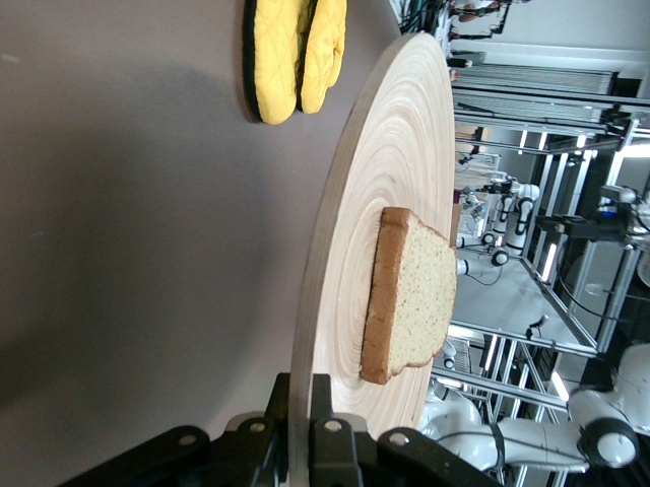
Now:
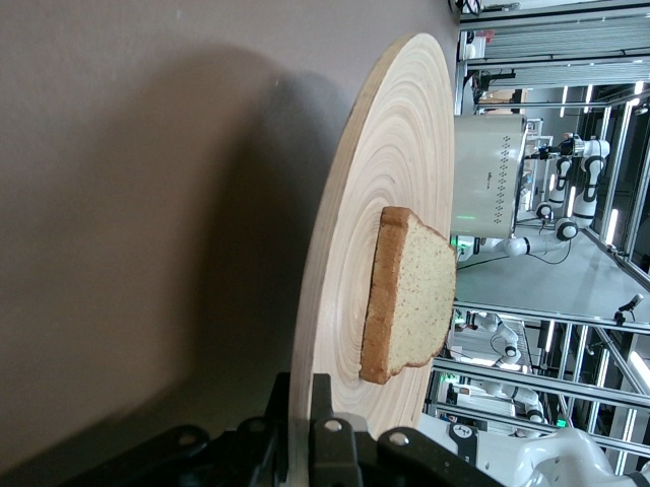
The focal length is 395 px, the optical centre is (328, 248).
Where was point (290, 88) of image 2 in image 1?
[300, 172]
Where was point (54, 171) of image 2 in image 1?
[242, 213]
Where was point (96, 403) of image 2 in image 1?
[237, 282]
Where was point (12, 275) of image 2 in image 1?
[233, 240]
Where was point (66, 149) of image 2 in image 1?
[245, 207]
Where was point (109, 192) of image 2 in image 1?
[249, 218]
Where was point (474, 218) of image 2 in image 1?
hidden
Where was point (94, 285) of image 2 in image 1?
[243, 246]
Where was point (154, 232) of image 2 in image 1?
[256, 231]
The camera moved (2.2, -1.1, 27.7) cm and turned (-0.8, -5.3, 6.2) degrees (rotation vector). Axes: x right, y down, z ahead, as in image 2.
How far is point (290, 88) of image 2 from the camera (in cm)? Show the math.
In image 1: (300, 172)
Lens distortion: small
Without the rotation = (300, 172) rotated by (0.8, 5.3, -6.2) degrees = (328, 168)
Shift in y = 168 - 88 = 80 px
Pixels from centre = 168 - 248 = -80 px
Depth = (focal length * move down - pixels from centre * move ahead) / shift = (395 * (-1.1) - (-80) * 27.7) / 80 = (-434.5 - (-2216)) / 80 = 1781.5 / 80 = 22.3 cm
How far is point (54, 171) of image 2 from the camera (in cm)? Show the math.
In image 1: (242, 213)
Lens distortion: small
Without the rotation = (242, 213) rotated by (0.8, 5.3, -6.2) degrees = (276, 215)
Shift in x = 276 - 54 = 222 px
Pixels from centre = 276 - 328 = -52 px
Depth = (focal length * move right - pixels from centre * move ahead) / shift = (395 * 2.2 - (-52) * 27.7) / 222 = (869 - (-1440.4)) / 222 = 2309.4 / 222 = 10.4 cm
